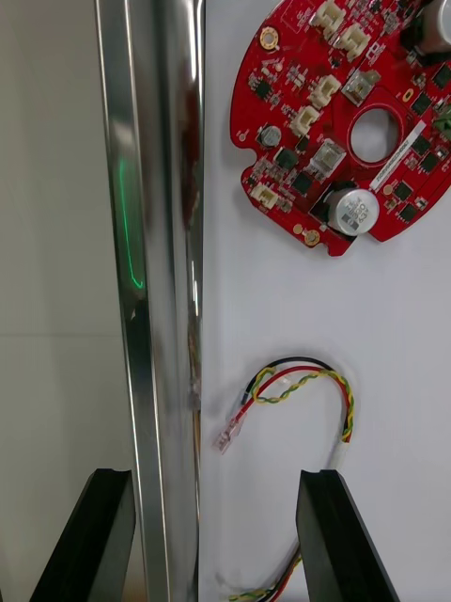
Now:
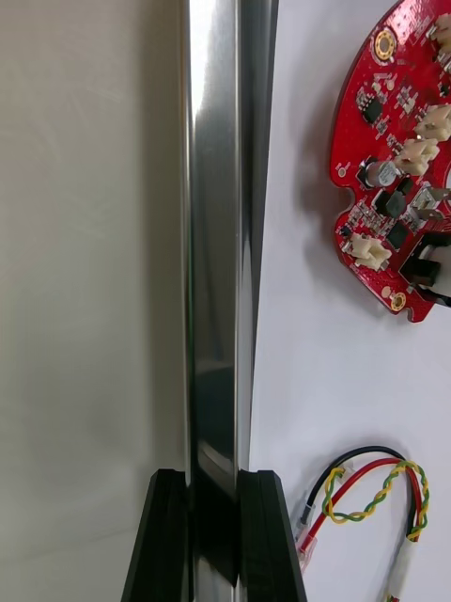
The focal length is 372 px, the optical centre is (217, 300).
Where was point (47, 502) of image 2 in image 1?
[426, 296]
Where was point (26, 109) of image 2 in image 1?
out of view
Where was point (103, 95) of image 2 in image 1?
out of view
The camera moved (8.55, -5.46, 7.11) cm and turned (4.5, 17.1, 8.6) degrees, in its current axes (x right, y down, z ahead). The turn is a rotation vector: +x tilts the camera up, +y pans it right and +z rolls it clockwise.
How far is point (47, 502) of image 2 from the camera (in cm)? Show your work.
In image 1: (426, 296)
Lens distortion: small
Without the rotation = (426, 296) rotated by (-4.5, -17.1, -8.6) degrees = (297, 304)
Parallax in x = 297 - 47 = 250 px
Pixels from centre = 297 - 217 = 80 px
Depth = (focal length × move right - pixels from centre × move ahead) / parallax = (372 × 8.55 - 80 × 7.11) / 250 = (3180.6 - 568.8) / 250 = 2611.8 / 250 = 10.4 cm
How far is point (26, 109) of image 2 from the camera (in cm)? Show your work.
In image 1: out of view, so can't triangulate
Depth by eye ≈ 8.5 cm
